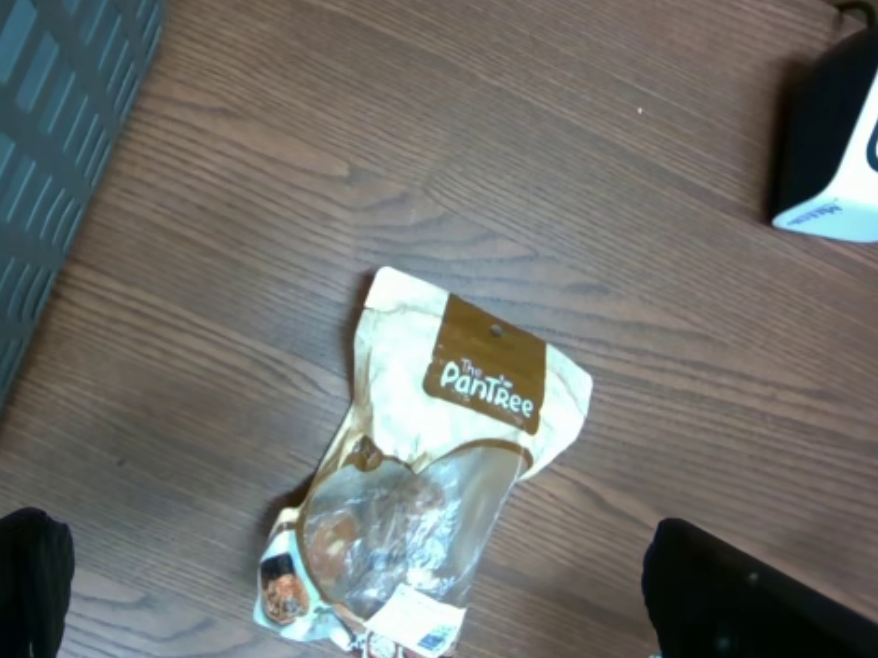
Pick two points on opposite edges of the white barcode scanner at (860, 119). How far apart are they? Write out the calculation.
Real size ≈ 13.2 cm
Edges: (860, 32), (860, 241)
Apparent size = 241 − 32 = 209 px
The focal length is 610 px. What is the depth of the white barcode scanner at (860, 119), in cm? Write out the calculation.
Distance = focal length × real size / apparent size = 610 × 13.2 / 209 = 38.5 cm
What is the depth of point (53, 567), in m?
0.10
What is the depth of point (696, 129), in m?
0.41
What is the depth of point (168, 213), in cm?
36.2
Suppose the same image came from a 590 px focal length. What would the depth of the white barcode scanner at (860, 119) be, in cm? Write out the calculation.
Distance = focal length × real size / apparent size = 590 × 13.2 / 209 = 37.3 cm
